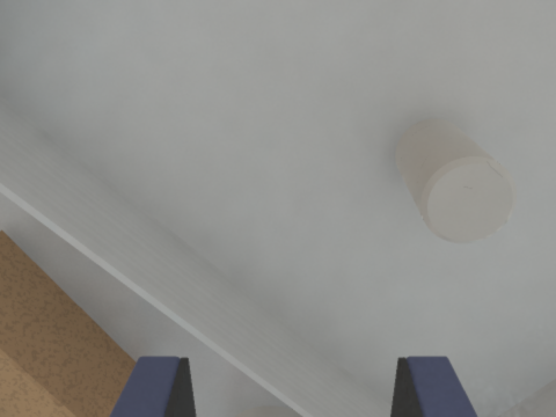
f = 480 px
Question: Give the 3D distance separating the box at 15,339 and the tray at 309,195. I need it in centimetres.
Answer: approximately 10.8 cm

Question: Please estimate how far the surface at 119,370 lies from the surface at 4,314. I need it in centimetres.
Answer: approximately 4.9 cm

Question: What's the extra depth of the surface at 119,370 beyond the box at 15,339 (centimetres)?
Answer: approximately 3.0 cm

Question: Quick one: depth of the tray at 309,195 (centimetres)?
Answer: approximately 16.3 cm

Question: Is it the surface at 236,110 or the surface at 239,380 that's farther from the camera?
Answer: the surface at 239,380

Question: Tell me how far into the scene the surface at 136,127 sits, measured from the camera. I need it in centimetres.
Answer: approximately 15.9 cm

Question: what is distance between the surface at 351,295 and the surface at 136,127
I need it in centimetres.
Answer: approximately 9.6 cm

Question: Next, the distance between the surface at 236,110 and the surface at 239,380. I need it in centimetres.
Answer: approximately 11.3 cm

